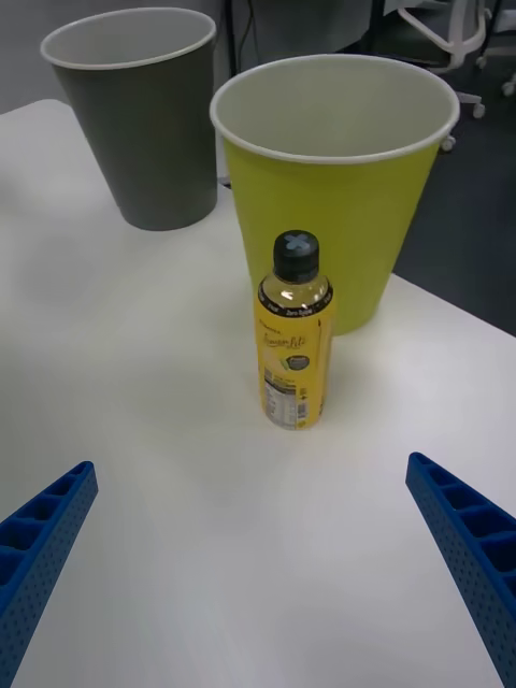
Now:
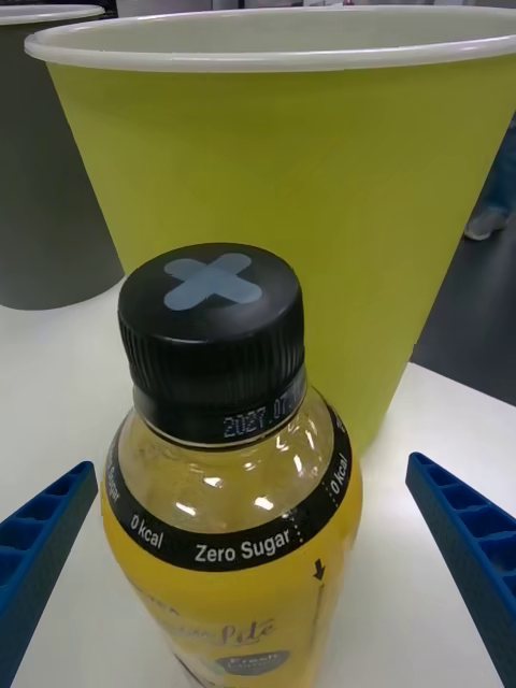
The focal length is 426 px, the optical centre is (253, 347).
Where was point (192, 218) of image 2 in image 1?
[283, 204]
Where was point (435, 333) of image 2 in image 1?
[468, 262]
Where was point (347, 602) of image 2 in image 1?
[341, 392]
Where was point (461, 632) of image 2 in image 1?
[394, 407]
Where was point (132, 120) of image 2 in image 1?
[264, 167]
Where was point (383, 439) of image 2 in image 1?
[374, 321]
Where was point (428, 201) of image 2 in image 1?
[385, 201]
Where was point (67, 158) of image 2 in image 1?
[189, 132]
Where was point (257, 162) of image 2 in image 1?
[312, 188]
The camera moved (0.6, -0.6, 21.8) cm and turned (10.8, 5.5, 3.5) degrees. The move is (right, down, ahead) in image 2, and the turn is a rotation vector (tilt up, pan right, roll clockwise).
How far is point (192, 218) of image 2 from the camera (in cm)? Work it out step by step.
Match in image 1: (283, 204)
Lens distortion: small
Corrected for the turn = (283, 204) rotated by (-10.8, -5.5, -3.5) degrees = (236, 289)
Disparity in y = 289 - 218 = 71 px
Pixels from centre = 289 - 347 = -58 px
Depth = (focal length × move down - pixels from centre × move ahead) / disparity = (426 × (-0.6) - (-58) × 21.8) / 71 = (-255.6 - (-1264.4)) / 71 = 1008.8 / 71 = 14.2 cm
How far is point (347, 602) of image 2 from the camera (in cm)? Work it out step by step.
Match in image 1: (341, 392)
Lens distortion: small
Corrected for the turn = (341, 392) rotated by (-10.8, -5.5, -3.5) degrees = (307, 470)
Disparity in y = 470 - 602 = -132 px
Pixels from centre = 470 - 347 = 123 px
Depth = (focal length × move down - pixels from centre × move ahead) / disparity = (426 × (-0.6) - 123 × 21.8) / (-132) = (-255.6 - 2681.4) / (-132) = -2937 / (-132) = 22.2 cm
